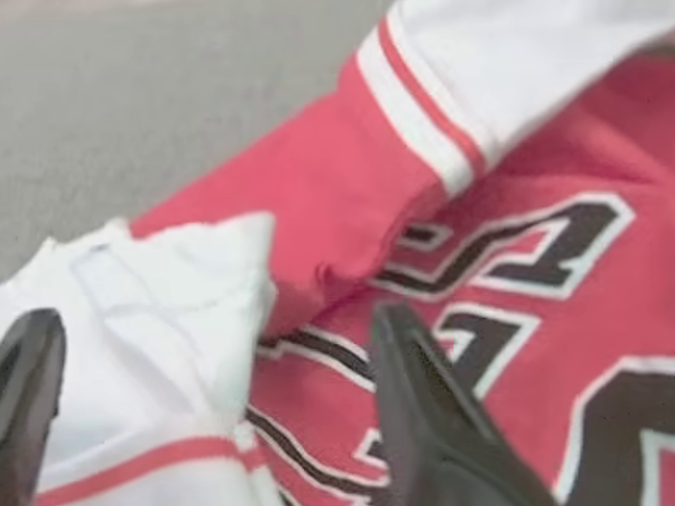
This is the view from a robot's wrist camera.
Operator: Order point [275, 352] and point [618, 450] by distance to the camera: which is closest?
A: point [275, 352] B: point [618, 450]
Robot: B
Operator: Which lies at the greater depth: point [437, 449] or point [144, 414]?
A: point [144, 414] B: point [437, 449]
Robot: A
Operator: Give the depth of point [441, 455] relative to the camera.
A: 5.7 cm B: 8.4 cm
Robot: B
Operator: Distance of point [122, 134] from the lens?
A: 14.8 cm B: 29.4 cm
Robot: B
